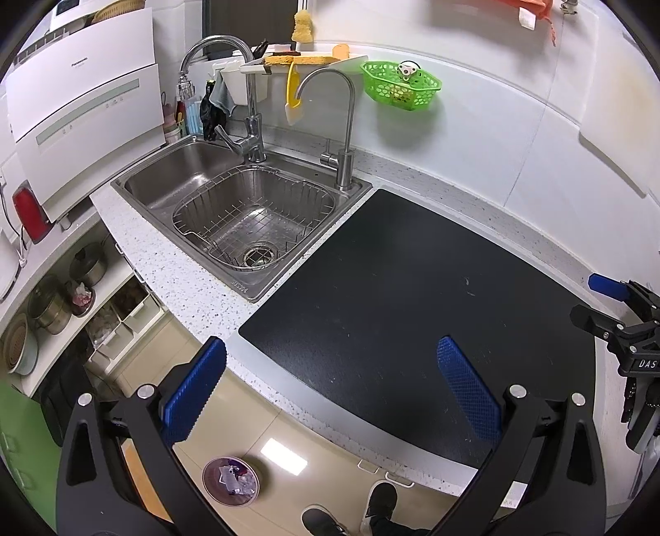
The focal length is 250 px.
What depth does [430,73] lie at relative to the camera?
0.377 meters

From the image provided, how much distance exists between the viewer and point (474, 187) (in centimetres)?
49.1

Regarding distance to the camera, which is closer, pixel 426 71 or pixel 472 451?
pixel 472 451

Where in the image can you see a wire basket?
(252, 222)

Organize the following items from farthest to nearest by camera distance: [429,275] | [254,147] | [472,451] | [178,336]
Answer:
[178,336] → [254,147] → [429,275] → [472,451]

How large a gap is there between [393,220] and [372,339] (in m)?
0.266

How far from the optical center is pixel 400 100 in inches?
15.02

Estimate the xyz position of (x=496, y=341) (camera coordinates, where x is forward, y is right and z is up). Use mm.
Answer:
(329, 266, -119)

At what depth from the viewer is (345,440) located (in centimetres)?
24.2

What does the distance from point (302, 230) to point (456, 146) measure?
0.434 m

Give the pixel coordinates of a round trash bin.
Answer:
[230, 480]

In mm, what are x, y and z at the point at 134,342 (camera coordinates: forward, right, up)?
(983, -1012, -390)

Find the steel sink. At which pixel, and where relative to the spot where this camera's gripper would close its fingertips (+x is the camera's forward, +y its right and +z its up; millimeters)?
(164, 185), offset (627, -609, 335)

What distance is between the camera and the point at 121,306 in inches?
37.71

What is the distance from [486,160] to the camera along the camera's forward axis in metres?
0.434

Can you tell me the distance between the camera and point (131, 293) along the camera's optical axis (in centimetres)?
100.2

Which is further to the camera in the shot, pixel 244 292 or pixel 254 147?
pixel 254 147

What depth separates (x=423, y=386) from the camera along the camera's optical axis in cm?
28.7

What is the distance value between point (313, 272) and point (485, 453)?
0.376m

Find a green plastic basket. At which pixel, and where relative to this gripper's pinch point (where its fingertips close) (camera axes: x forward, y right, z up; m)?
[402, 84], offset (0.229, 0.132, 0.367)

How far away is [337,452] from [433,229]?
0.941m
